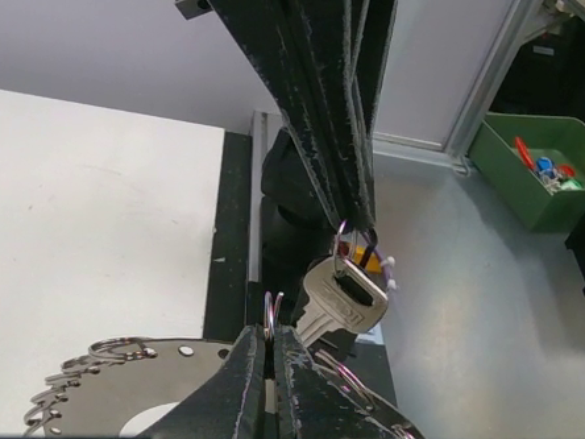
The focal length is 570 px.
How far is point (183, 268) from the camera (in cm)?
53.5
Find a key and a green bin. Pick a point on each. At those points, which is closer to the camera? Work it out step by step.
Key: pixel (348, 302), depth ≈ 17.7 cm
Green bin: pixel (557, 137), depth ≈ 86.8 cm
Depths: 17.7 < 86.8
Closer to the camera: key
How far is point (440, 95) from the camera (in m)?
0.766
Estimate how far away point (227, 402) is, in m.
0.094
